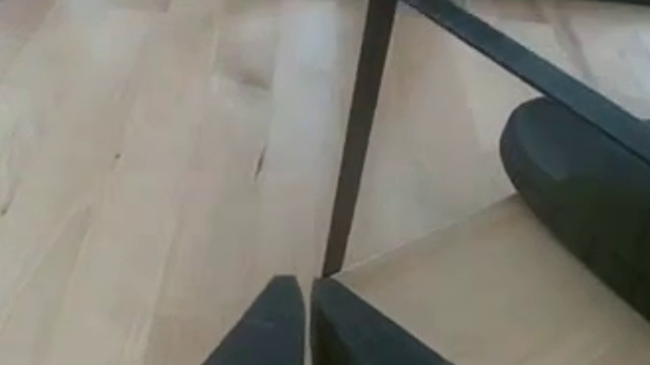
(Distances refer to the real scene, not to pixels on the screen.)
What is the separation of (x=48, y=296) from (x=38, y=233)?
45 mm

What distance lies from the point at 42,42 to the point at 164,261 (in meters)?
0.242

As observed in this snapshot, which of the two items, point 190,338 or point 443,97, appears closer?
point 190,338

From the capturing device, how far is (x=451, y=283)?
0.306 metres

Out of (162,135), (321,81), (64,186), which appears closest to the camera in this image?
(64,186)

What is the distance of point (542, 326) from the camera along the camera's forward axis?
29.5cm

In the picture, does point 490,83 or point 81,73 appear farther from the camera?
point 490,83

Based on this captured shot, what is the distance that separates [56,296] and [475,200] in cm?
24.7

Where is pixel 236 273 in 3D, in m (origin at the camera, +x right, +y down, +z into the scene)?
(-0.047, 0.047, 0.330)

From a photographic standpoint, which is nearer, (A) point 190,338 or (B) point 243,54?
(A) point 190,338

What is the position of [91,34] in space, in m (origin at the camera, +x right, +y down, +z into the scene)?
(-0.181, -0.115, 0.483)

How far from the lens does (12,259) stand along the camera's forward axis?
0.314 metres

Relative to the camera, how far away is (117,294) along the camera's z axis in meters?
0.308

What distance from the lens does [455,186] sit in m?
0.407

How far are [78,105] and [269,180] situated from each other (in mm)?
144

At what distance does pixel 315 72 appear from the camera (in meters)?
0.484

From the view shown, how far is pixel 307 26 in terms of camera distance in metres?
0.533

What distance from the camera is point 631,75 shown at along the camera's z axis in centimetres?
53.9

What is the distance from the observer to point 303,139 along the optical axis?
16.56 inches

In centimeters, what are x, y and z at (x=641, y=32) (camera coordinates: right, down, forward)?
(27.3, -13.0, 59.8)

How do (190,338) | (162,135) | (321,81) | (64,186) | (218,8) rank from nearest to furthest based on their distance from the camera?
(190,338), (64,186), (162,135), (321,81), (218,8)

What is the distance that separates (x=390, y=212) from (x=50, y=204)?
0.640 feet

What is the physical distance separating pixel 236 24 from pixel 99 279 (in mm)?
277
